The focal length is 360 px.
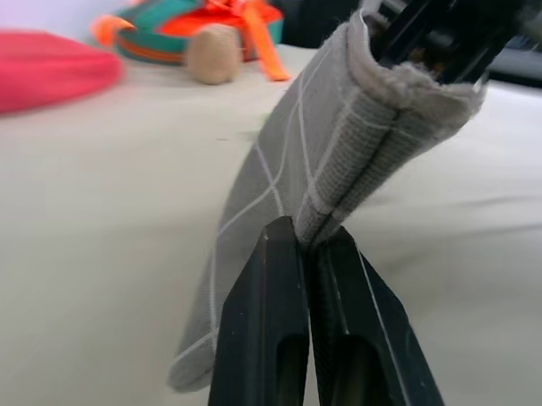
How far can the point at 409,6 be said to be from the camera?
0.15 metres

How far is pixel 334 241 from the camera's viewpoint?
7.1cm

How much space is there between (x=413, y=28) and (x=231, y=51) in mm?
378

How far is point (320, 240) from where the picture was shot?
7.2 cm

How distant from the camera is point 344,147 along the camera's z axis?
0.201 feet

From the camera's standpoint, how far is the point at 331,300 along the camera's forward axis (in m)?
0.06

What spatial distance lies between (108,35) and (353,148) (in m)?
0.60

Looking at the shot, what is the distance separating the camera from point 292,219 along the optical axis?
78 mm

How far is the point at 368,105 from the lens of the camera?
0.06m

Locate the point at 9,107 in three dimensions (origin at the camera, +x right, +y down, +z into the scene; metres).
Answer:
(-0.272, -0.100, 0.363)

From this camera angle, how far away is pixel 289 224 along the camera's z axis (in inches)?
3.03

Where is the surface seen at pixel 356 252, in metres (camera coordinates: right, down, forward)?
(0.016, 0.010, 0.068)

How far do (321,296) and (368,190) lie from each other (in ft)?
0.07

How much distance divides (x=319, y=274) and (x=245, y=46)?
1.952 ft

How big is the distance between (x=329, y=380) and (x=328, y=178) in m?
0.04

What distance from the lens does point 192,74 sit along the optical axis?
0.49 meters

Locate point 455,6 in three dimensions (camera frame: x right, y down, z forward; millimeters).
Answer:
(75, -81, 142)
